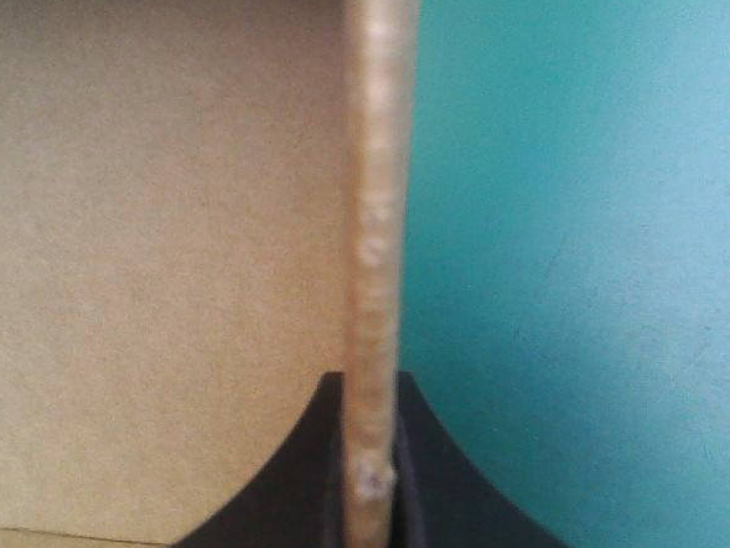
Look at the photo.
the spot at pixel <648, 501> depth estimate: 28.9 cm
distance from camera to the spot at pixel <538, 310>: 33.4 cm
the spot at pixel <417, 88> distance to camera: 40.6 cm
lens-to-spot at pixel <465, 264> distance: 36.0 cm
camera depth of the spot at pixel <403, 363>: 35.9 cm
